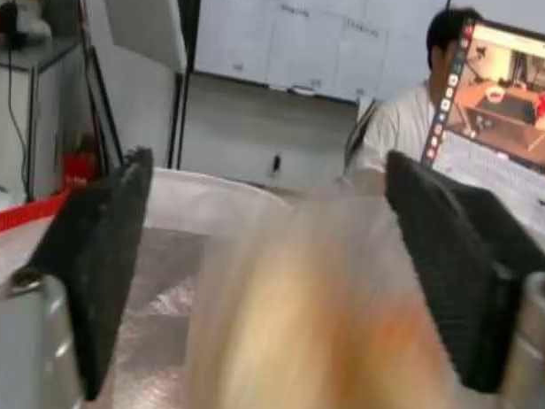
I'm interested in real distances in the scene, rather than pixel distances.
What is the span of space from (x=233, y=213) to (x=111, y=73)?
2698mm

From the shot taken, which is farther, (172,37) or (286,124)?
(286,124)

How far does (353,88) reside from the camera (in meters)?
2.918

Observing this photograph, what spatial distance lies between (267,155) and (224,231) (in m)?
2.818

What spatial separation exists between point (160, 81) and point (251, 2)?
2.331 ft

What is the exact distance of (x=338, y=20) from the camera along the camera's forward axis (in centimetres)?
276.6

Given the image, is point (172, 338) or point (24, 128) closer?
point (172, 338)

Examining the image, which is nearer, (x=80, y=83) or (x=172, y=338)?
(x=172, y=338)

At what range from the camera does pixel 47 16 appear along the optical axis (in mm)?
2215

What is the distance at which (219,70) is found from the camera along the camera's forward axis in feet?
8.666

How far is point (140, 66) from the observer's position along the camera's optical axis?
2.715 m

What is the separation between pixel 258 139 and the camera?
303.7 cm

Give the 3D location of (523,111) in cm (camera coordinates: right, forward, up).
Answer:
(63.9, 113.5, 17.9)

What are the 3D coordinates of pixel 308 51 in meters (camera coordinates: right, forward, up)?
(0.225, 2.773, 0.743)

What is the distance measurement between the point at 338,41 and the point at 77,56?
5.356 feet

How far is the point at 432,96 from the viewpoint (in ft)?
6.229

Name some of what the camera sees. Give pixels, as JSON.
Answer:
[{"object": "blurred beige bun", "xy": [322, 340]}]

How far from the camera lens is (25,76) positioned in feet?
5.175
